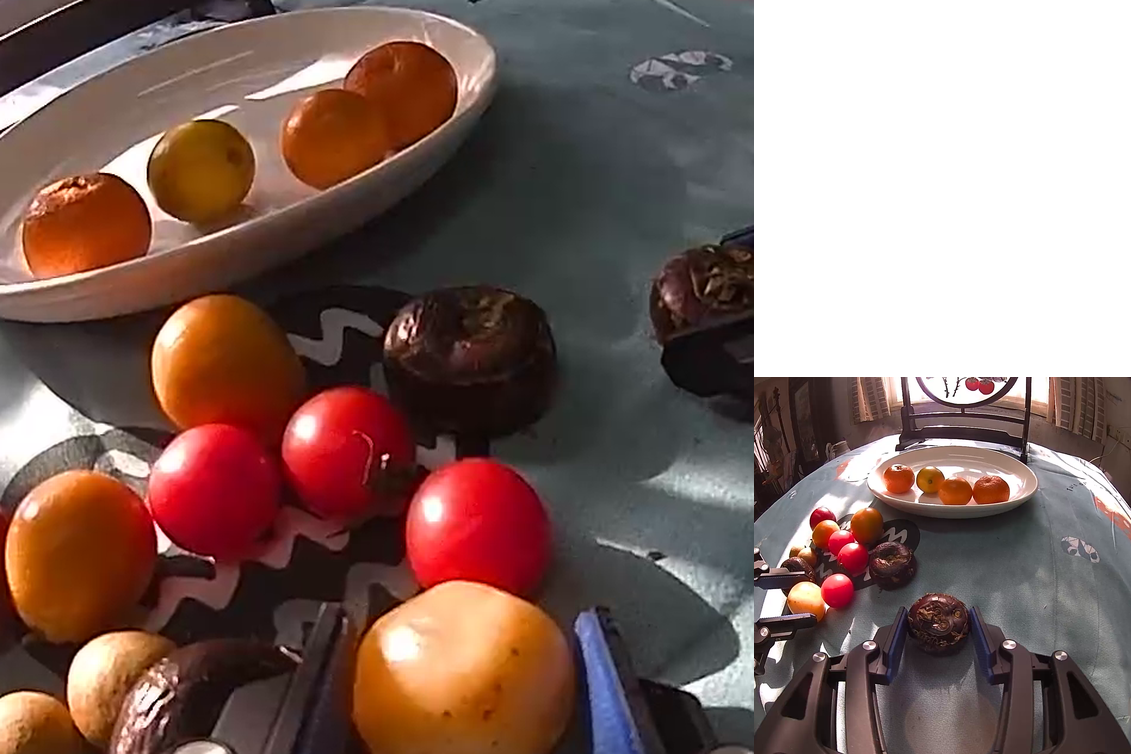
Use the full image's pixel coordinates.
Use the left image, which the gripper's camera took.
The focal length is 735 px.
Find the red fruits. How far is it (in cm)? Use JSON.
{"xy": [476, 524], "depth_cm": 13.7}
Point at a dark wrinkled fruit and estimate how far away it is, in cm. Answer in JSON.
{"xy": [178, 697], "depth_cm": 10.7}
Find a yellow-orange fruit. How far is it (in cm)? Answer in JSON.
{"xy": [464, 685], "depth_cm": 10.4}
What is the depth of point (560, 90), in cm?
29.0
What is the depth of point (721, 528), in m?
0.154
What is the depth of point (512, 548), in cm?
13.7
